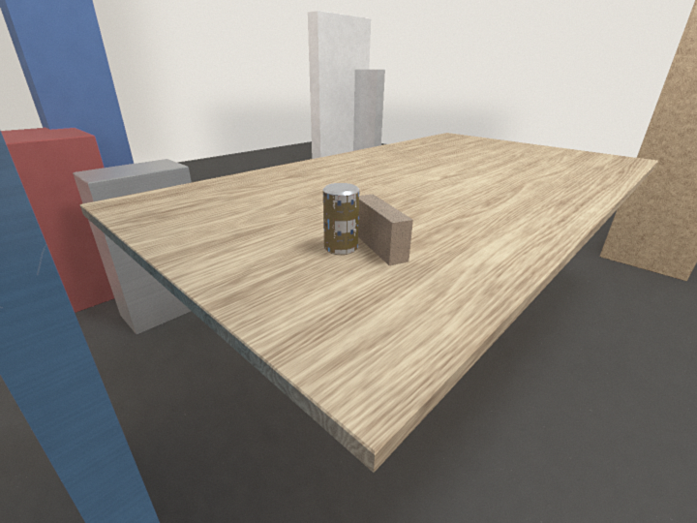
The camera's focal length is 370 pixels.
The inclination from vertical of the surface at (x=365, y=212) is 0°.
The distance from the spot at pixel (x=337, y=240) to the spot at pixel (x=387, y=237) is 0.095 meters.
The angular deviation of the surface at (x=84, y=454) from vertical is 0°.
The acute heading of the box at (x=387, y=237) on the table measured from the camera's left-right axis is 67°.
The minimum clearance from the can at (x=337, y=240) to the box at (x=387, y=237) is 0.020 meters.
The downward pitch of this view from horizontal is 28°.
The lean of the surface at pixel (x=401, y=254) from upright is 0°.
